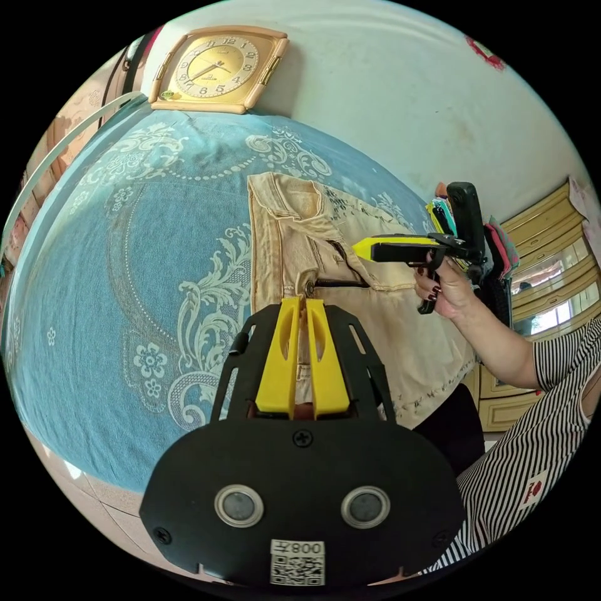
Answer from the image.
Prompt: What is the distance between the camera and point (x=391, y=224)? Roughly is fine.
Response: Roughly 54 cm.

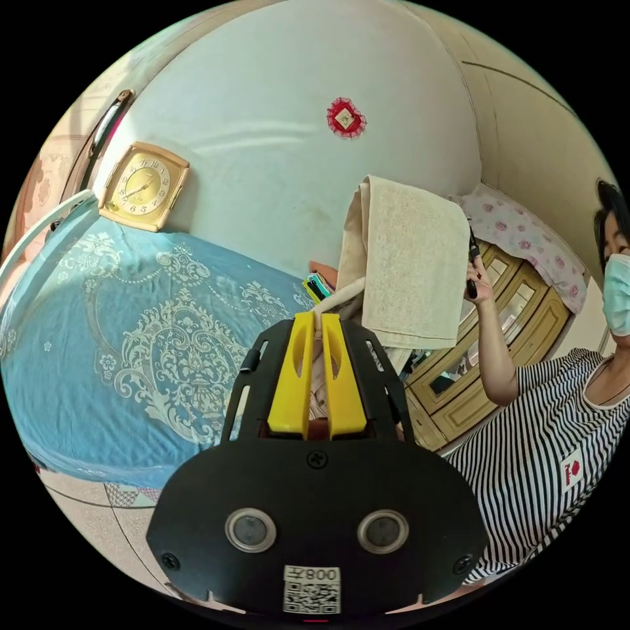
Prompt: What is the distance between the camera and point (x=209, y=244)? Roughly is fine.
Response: Roughly 103 cm.

